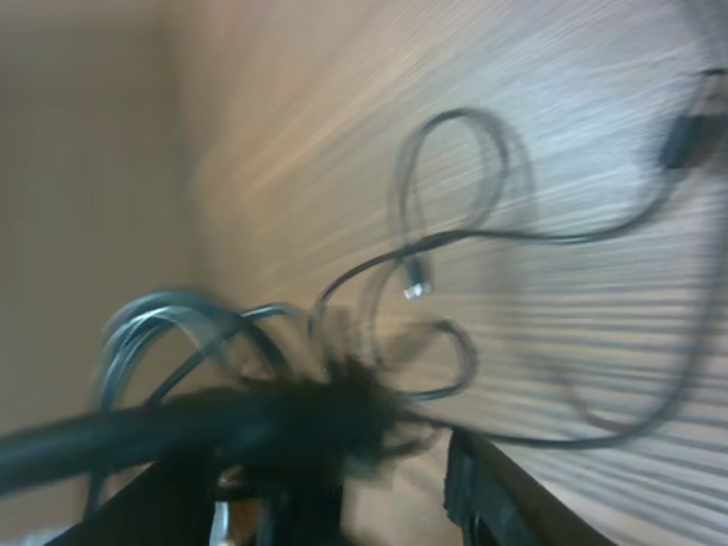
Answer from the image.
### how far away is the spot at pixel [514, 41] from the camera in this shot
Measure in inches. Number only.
8.5

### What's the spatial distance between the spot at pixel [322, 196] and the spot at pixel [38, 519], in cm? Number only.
65.2

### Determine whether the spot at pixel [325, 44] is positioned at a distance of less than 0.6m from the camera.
yes

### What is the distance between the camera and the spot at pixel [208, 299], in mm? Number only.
845

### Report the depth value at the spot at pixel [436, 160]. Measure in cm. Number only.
27.4

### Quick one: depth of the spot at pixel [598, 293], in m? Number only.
0.204

